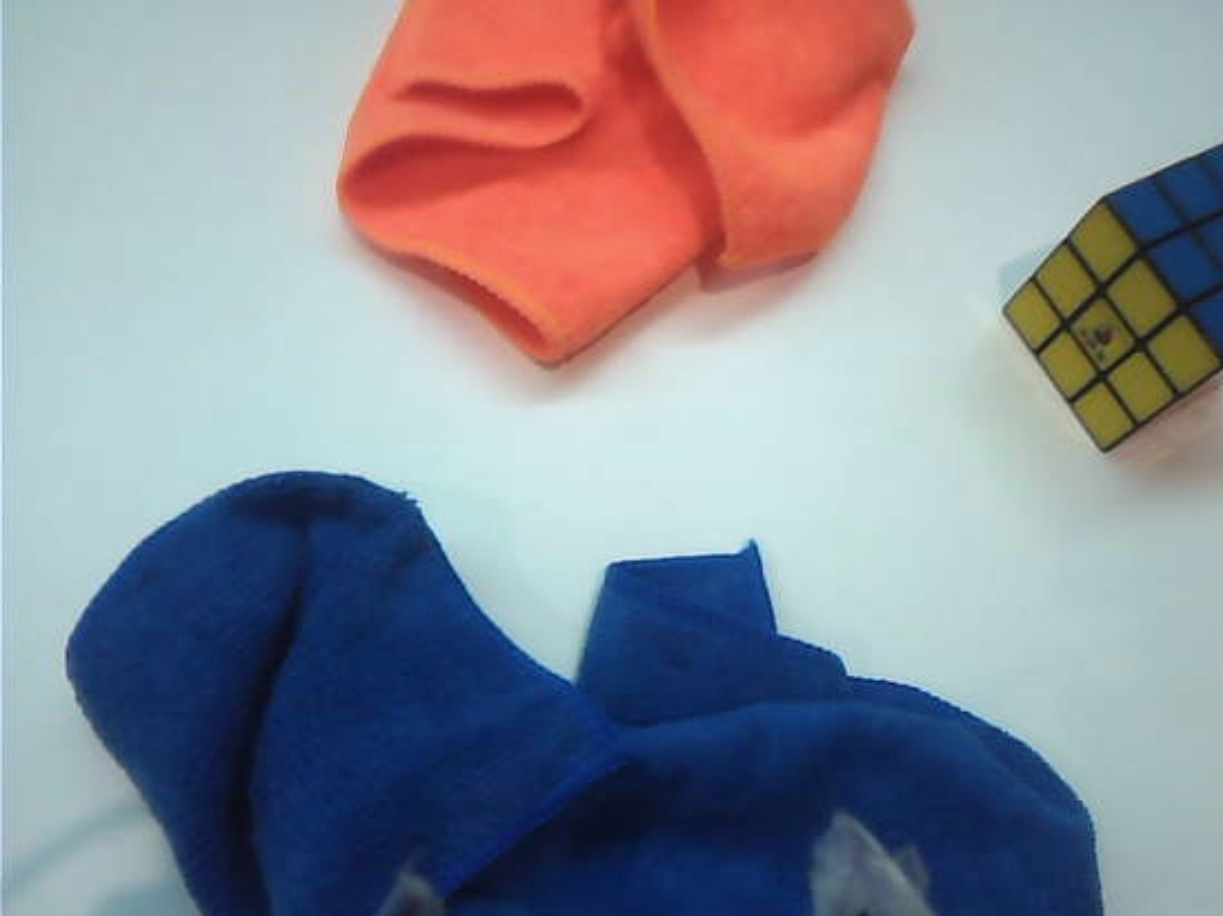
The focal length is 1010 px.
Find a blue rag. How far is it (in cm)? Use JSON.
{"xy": [645, 823], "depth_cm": 22.3}
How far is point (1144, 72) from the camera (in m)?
0.382
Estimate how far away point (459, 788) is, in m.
0.201
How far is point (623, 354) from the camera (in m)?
0.292
